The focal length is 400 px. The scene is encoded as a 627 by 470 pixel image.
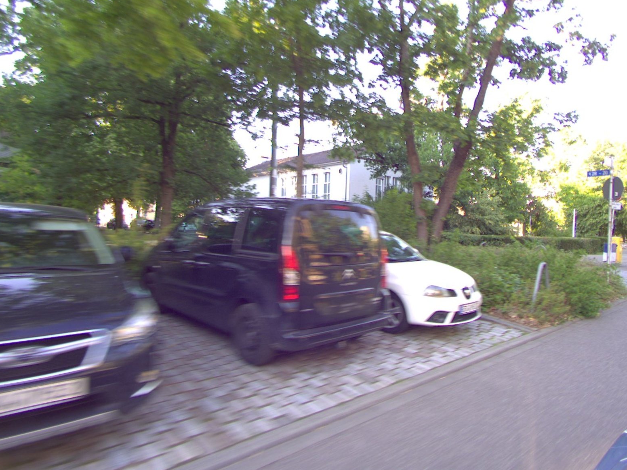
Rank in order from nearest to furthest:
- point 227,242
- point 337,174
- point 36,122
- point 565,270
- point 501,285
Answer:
point 227,242, point 501,285, point 565,270, point 36,122, point 337,174

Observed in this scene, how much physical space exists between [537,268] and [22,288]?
29.7 feet

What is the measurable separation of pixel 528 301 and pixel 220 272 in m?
5.62

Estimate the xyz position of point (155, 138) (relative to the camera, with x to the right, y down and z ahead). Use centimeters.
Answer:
(-564, -333, 1434)

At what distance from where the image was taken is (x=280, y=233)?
13.1 feet

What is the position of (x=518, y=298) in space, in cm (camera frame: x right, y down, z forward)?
(364, 110, 714)

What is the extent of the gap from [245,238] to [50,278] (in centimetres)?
190

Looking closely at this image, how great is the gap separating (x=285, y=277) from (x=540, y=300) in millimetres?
5492

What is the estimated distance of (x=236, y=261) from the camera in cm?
441

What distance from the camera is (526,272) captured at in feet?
28.4

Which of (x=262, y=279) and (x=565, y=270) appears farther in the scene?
(x=565, y=270)

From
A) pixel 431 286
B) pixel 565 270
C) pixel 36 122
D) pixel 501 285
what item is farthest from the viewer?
pixel 36 122

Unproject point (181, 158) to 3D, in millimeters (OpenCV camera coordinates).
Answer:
(-5164, -2884, 15639)

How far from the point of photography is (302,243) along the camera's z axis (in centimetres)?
397

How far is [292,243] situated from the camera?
3942mm

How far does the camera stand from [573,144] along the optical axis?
6336 centimetres

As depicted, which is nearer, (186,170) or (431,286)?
(431,286)

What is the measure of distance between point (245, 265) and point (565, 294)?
5984 mm

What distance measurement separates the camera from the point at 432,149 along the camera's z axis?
1004 inches

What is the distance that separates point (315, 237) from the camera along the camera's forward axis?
409 centimetres

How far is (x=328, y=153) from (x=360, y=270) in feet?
23.1

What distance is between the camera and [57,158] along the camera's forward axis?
1269 cm

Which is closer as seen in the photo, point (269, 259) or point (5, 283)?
point (5, 283)
